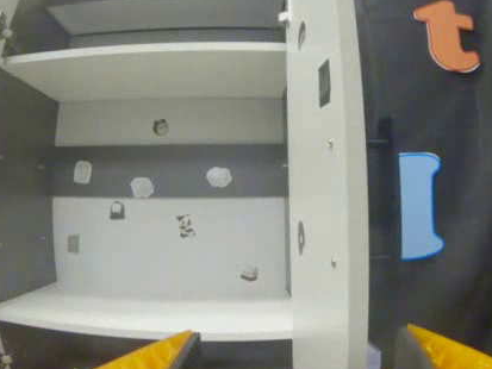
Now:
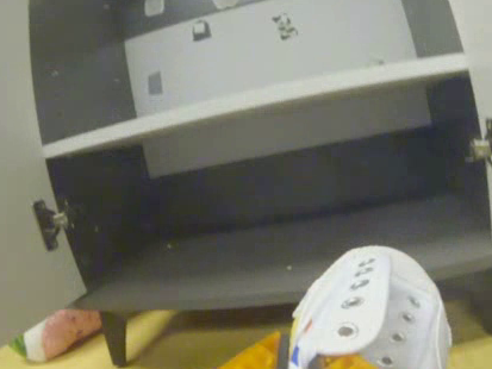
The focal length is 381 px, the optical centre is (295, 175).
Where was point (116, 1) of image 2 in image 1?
[50, 159]
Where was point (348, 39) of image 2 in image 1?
[232, 243]
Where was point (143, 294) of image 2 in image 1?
out of view
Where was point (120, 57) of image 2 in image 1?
[48, 212]
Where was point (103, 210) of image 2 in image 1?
[35, 349]
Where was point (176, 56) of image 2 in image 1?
[94, 226]
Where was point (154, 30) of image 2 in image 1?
[79, 196]
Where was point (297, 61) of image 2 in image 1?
[189, 261]
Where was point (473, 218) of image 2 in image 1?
out of view
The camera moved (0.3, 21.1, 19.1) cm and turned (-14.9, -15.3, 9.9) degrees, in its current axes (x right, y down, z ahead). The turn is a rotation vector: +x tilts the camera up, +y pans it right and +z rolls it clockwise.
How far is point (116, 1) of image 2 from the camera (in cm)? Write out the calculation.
Same point in image 1: (50, 159)
Lens distortion: too large to triangulate
Depth ≈ 59.8 cm
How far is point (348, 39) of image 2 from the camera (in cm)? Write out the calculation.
Same point in image 1: (232, 243)
Lens distortion: too large to triangulate
Depth ≈ 58.9 cm
